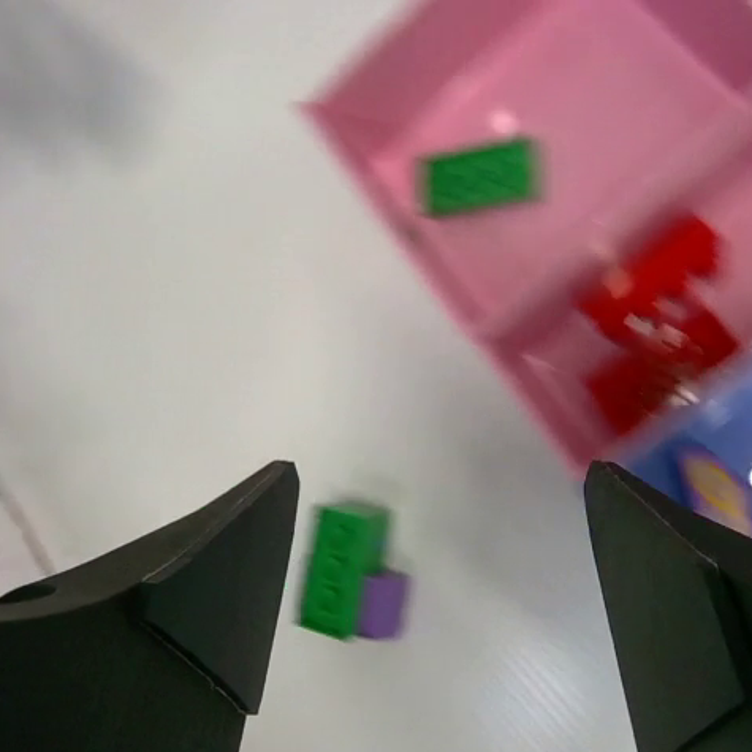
Which of these is tinier in real life, the green lego located at 488,174 or the purple lego located at 385,592?
the purple lego

With respect to the picture, does the green lego located at 488,174 head down or up to reach the purple lego located at 385,592?
down

